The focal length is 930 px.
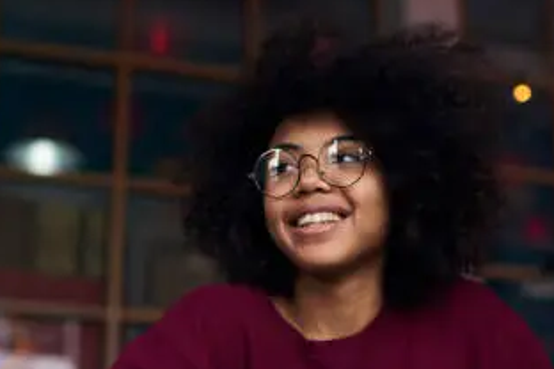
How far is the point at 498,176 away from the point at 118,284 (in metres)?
1.21

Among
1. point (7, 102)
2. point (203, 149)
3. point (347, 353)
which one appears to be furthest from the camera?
point (7, 102)

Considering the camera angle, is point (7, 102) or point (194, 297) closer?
point (194, 297)

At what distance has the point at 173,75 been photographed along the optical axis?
276 cm

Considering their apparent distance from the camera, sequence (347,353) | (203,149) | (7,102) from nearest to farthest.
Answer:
(347,353)
(203,149)
(7,102)

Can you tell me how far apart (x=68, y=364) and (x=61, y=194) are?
479 mm

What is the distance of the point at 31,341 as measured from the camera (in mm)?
2435

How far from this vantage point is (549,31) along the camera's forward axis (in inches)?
128

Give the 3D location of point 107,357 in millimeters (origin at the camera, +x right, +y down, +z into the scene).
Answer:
(-456, 465, 2456)

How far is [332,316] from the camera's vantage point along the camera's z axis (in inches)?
51.5

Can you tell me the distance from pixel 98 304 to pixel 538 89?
167 cm

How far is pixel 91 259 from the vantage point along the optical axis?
256 cm

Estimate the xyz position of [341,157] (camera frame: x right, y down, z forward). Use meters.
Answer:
(0.09, -0.04, 1.32)

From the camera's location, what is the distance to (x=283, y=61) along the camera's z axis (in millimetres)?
1588

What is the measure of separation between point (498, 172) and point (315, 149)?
0.47 meters

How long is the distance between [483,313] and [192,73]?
161cm

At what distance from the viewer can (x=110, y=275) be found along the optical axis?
2.51m

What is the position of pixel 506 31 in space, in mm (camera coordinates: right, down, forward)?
(801, -532, 3334)

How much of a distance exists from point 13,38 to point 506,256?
1657mm

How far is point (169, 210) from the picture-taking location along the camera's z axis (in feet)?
8.74

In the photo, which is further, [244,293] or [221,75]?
[221,75]

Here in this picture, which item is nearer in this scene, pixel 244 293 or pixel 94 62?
pixel 244 293

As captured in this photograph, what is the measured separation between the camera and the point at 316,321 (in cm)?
130
